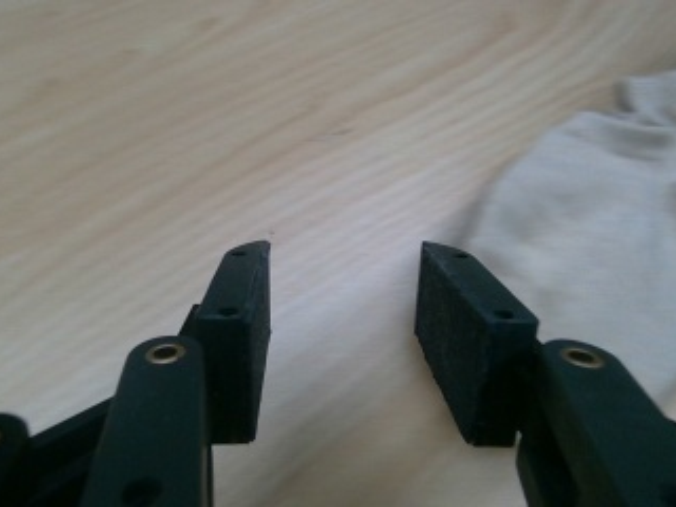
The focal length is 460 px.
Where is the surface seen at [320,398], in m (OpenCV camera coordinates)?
(-0.006, 0.044, 0.139)

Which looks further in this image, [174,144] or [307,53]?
[307,53]

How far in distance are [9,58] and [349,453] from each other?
0.25m

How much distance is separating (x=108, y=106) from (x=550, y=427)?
21.7 centimetres

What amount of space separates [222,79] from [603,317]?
19.0 cm

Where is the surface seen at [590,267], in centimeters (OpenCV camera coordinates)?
(8.7, 0.5, 16.5)

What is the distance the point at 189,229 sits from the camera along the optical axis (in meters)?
0.17

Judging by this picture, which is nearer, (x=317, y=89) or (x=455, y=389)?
(x=455, y=389)

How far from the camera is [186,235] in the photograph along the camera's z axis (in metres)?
0.17

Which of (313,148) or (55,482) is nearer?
(55,482)

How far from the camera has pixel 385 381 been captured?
143mm

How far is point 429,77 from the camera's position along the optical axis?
229 mm

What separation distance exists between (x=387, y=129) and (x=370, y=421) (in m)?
0.13

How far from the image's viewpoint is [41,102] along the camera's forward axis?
20.5 cm

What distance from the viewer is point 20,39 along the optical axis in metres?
0.23

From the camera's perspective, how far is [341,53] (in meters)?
0.24

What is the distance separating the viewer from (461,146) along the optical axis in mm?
202

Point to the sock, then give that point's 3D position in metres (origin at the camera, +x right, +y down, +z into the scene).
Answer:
(613, 231), at (0.099, -0.008, 0.174)
